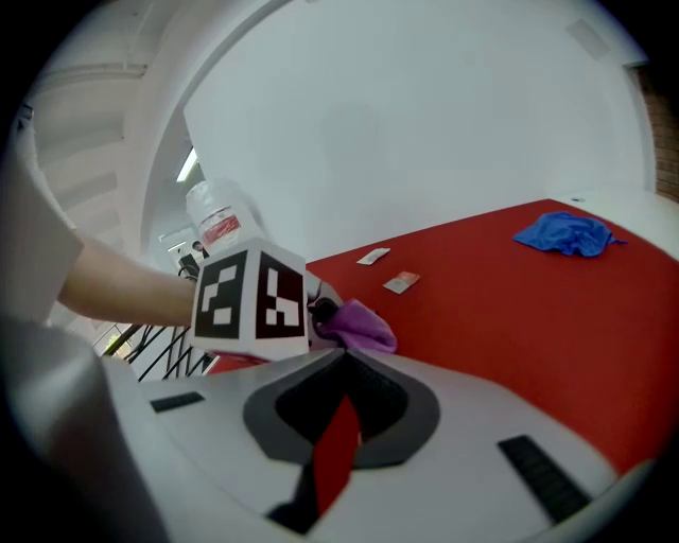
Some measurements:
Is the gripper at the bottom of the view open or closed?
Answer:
The gripper at the bottom looks closed, with its fingertips together.
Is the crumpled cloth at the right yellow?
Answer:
No, the crumpled cloth at the right is blue.
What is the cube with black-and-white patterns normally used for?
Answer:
Visual position tracking
Is the surface at (373,327) or is the surface at (255,163) the farther one from the camera?
Answer:
the surface at (255,163)
